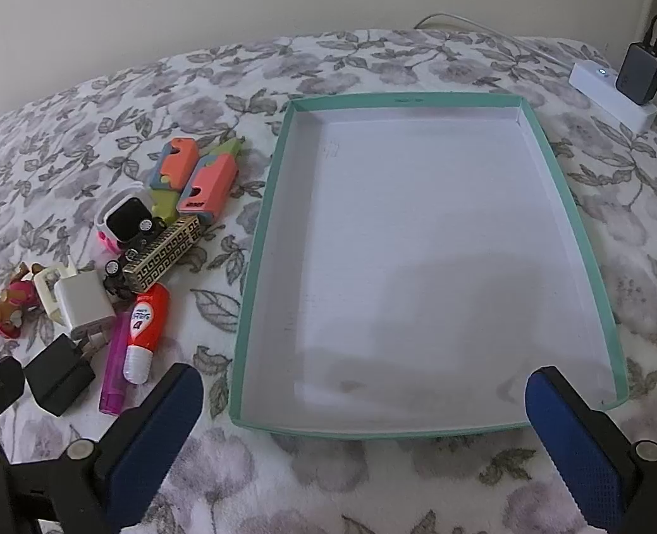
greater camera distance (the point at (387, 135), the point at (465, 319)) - the point at (387, 135)
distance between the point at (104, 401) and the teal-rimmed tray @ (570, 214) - 36.3 centimeters
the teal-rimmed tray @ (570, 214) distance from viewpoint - 24.4 centimeters
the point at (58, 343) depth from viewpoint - 24.4 centimeters
